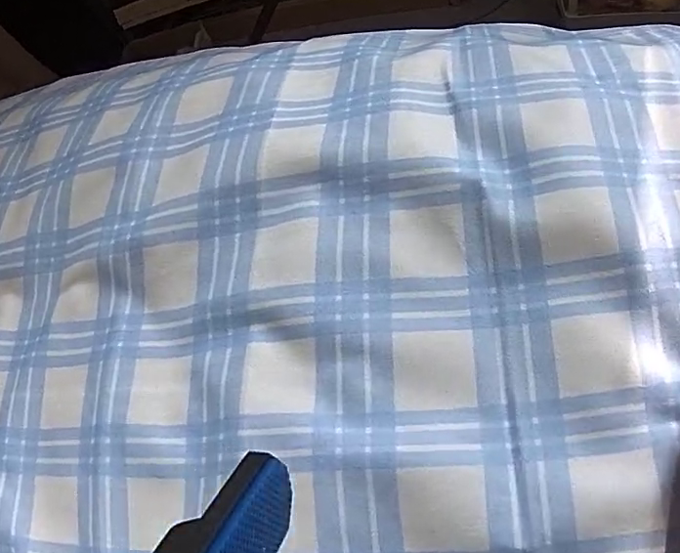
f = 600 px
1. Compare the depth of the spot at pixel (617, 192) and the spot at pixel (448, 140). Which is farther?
The spot at pixel (448, 140).
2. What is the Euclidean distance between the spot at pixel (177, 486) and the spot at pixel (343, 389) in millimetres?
77 millimetres.
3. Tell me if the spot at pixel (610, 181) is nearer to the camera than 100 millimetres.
No.
